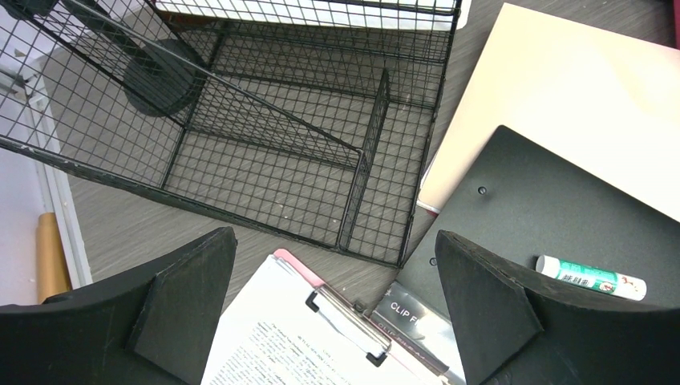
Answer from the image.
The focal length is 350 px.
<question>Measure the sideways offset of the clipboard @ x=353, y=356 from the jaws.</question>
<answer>0.016 meters right</answer>
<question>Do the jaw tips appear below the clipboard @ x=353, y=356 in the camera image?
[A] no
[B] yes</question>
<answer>[A] no</answer>
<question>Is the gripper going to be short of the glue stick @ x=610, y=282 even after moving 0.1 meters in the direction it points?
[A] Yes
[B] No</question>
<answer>[B] No</answer>
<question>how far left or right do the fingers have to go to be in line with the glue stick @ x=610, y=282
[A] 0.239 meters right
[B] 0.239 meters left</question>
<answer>[A] 0.239 meters right</answer>
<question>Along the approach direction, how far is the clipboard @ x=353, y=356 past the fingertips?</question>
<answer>0.014 meters</answer>
